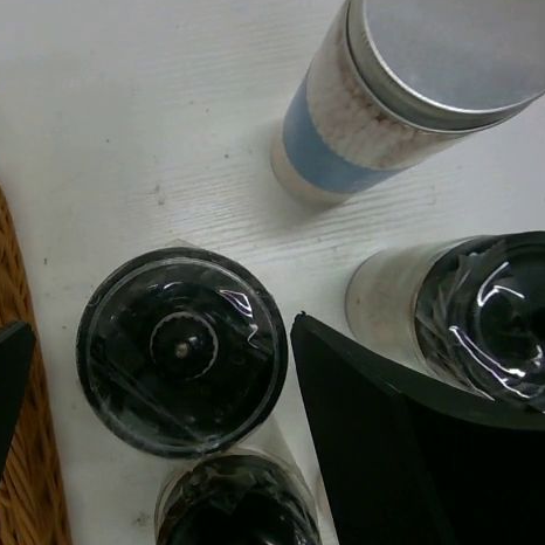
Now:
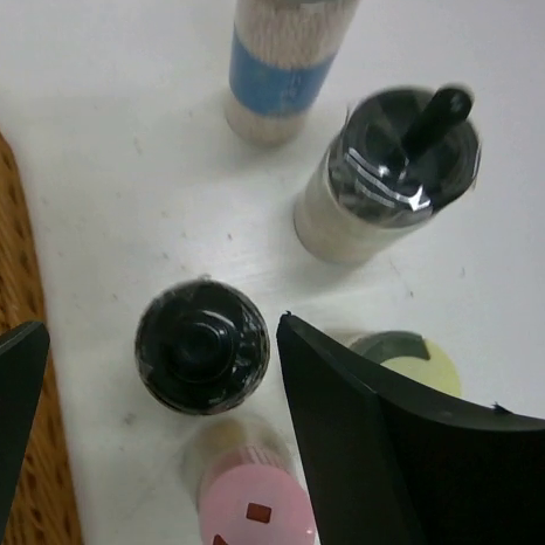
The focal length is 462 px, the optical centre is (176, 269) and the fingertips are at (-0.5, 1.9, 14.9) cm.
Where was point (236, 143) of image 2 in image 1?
[281, 195]
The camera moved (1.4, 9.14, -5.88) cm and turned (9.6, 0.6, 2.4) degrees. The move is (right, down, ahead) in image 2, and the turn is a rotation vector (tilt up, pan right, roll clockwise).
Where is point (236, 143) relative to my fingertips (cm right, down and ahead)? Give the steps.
Match in image 1: (281, 195)
Lens distortion: small
Without the rotation = (281, 195) rotated by (-9.6, -0.6, -2.4) degrees = (273, 269)
Disparity in y = 269 - 143 = 126 px
Pixels from centre = 269 - 269 = 0 px
Depth = (focal length * move down - pixels from centre * move ahead) / disparity = (462 * 9.14 - 0 * (-5.88)) / 126 = (4222.68 - 0) / 126 = 4222.68 / 126 = 33.5 cm
Right of the camera = (x - centre x) * depth / focal length = (236 - 176) * 33.5 / 462 = 4.4 cm
Down from the camera = (y - centre y) * depth / focal length = (143 - 269) * 33.5 / 462 = -9.1 cm
Offset = (right, down, depth) - fingertips = (4.4, -9.1, 33.5) - (-0.5, 1.9, 14.9) = (4.9, -11.0, 18.6) cm
Is that point where the fingertips would close? no
